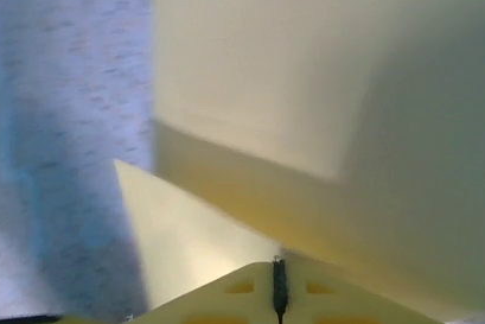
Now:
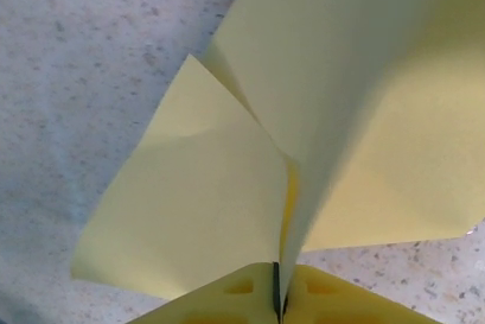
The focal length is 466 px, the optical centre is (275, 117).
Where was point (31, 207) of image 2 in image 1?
out of view
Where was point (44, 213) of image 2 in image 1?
out of view
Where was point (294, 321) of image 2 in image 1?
on the gripper
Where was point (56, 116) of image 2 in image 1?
out of view
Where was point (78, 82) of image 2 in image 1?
out of view
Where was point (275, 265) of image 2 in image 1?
on the gripper
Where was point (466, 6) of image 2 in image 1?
out of view
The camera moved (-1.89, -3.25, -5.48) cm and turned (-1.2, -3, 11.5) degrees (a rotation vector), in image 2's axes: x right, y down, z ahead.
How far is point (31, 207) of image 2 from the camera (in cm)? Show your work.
Same point in image 1: out of view, so can't triangulate
Depth ≈ 32.7 cm
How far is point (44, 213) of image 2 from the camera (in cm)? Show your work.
Same point in image 1: out of view, so can't triangulate
Depth ≈ 31.8 cm
